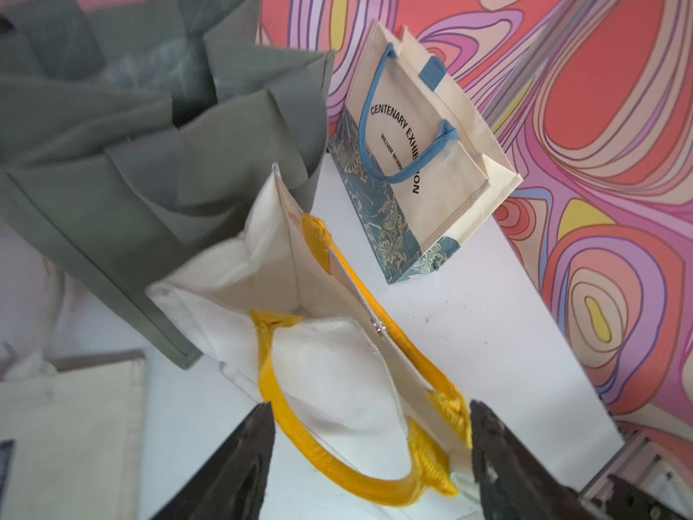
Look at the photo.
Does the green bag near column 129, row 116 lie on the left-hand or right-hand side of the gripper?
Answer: Left, as far as I can tell.
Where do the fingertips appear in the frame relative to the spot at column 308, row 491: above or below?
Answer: In the frame, the fingertips are above the spot at column 308, row 491.
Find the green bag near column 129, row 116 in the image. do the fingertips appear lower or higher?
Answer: In the image, the fingertips appear lower than the green bag near column 129, row 116.
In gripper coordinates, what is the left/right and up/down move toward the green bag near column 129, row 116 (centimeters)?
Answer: The gripper should go 14.4 centimeters left and 7.9 centimeters up.
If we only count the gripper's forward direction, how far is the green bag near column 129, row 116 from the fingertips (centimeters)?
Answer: Roughly 12.9 centimeters.
